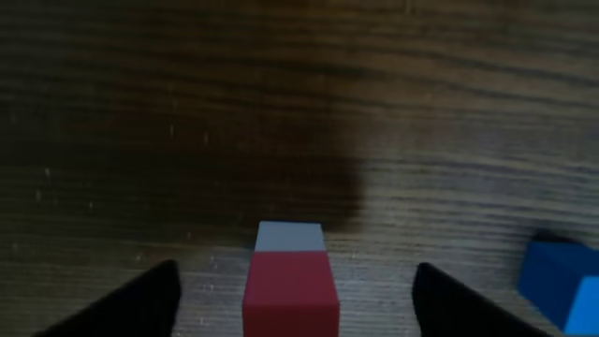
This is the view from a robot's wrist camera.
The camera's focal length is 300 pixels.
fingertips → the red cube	1.5 centimeters.
